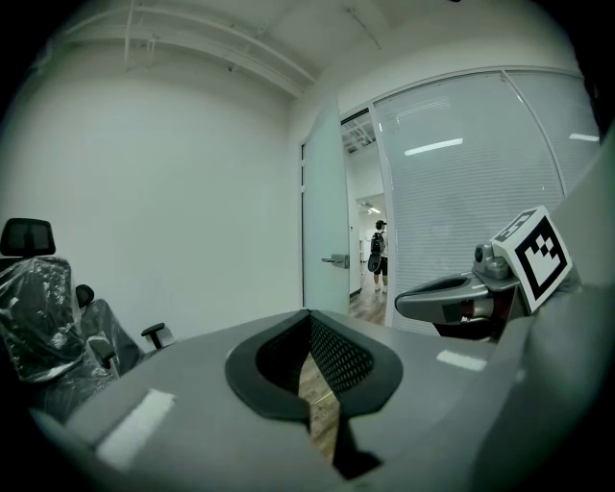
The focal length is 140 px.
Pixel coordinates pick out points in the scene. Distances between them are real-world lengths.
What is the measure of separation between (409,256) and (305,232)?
0.992m

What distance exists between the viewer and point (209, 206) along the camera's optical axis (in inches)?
41.19

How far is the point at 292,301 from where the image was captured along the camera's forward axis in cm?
155.1

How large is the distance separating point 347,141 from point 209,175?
2.760 metres

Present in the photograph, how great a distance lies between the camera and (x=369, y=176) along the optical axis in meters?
2.848

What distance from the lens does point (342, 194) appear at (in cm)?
73.2

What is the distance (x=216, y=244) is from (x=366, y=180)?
3.066m

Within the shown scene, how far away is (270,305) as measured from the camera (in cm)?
137.8

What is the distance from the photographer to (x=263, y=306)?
4.366 ft

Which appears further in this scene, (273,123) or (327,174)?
(273,123)

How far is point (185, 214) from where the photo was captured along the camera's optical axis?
917 millimetres

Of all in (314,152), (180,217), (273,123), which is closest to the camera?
(180,217)

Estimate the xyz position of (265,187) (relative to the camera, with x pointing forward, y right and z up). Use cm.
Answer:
(141.2, -44.4, 58.5)

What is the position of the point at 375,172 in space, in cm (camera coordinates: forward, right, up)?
(273.8, 141.2, 152.6)

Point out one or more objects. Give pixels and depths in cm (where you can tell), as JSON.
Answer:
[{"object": "person", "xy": [378, 253]}, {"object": "lever handle", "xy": [336, 258], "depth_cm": 79.1}]

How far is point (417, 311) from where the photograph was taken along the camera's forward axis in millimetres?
131

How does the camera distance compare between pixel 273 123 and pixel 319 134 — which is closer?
pixel 319 134

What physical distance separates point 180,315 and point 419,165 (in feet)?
6.585
